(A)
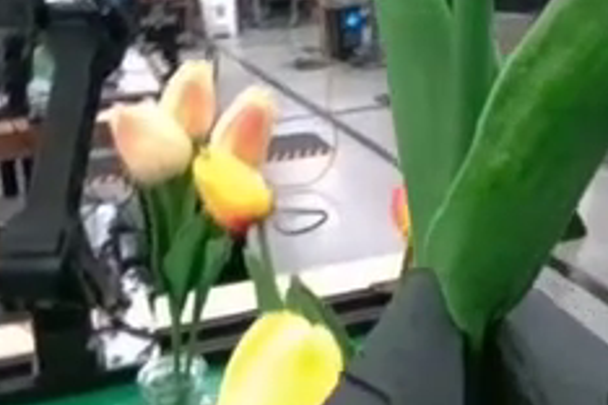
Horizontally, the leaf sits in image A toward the right.
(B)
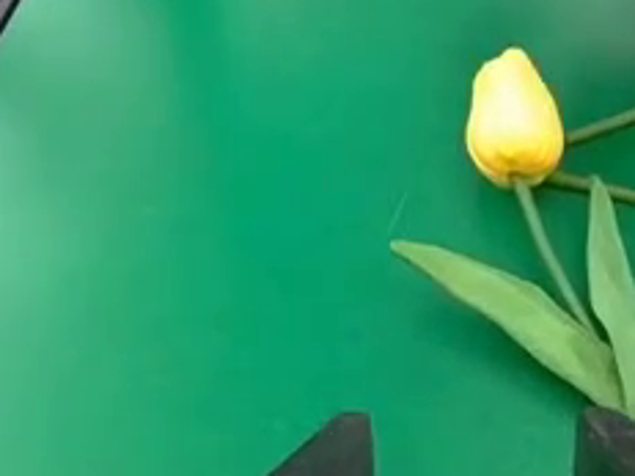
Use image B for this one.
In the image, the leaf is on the right.
